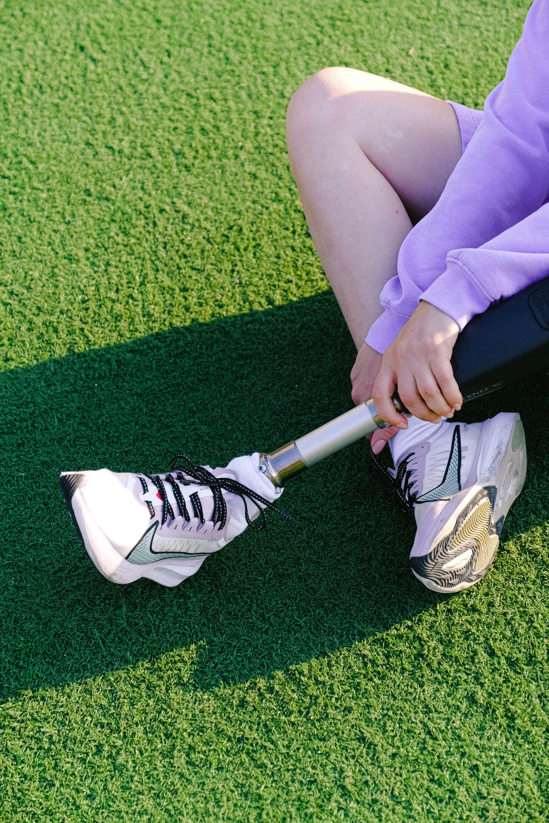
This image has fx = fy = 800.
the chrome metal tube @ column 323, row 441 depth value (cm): 80
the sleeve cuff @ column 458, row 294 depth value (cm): 70
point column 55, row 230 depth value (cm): 117
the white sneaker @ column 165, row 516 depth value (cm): 87
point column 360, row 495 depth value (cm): 97
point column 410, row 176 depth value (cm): 88
